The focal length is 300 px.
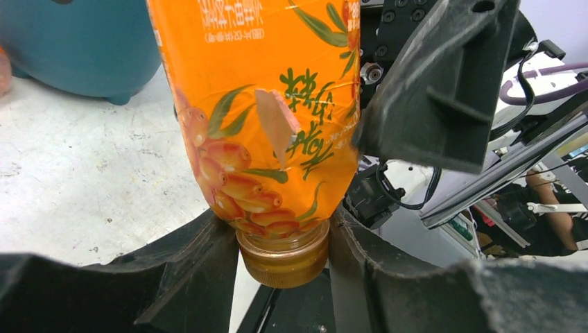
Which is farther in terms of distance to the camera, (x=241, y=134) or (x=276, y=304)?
(x=276, y=304)

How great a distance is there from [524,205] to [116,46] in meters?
1.453

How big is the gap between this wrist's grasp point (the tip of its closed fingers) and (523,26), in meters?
0.197

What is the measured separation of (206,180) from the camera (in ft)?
0.306

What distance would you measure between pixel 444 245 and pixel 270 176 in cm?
82.1

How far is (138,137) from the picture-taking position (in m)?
0.431

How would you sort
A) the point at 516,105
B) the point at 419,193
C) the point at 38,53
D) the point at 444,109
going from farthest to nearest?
1. the point at 419,193
2. the point at 38,53
3. the point at 516,105
4. the point at 444,109

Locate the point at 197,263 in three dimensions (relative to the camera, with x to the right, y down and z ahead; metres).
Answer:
(-0.025, 0.025, 0.080)

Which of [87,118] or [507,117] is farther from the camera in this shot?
[87,118]

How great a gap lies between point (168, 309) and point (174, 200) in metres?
0.366

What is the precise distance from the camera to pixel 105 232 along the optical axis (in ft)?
1.081

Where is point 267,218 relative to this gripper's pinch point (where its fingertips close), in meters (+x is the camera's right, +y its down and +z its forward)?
(-0.003, -0.001, -0.052)

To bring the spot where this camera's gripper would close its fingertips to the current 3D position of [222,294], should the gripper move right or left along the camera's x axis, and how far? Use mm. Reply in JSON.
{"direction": "left", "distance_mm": 20}

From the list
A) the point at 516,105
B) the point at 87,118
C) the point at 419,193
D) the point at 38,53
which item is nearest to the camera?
the point at 516,105

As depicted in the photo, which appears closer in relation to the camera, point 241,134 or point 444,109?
point 241,134

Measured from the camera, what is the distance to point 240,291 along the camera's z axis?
0.378m

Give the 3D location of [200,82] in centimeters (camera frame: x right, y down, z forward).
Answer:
(-2.4, -2.3, 7.8)

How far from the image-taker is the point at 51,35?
32.8 centimetres

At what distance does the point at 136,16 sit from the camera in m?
0.338

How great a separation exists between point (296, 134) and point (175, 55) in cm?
3.7

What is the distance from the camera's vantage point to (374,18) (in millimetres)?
178

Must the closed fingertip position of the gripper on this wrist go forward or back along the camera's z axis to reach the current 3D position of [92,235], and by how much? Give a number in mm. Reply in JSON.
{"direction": "forward", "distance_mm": 170}

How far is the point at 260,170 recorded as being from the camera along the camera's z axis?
0.088m

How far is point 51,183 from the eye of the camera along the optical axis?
0.328 metres

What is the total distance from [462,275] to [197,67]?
0.072m

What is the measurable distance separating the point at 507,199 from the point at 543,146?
0.821 m

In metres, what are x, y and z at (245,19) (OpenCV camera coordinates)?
(-0.011, -0.035, 0.068)
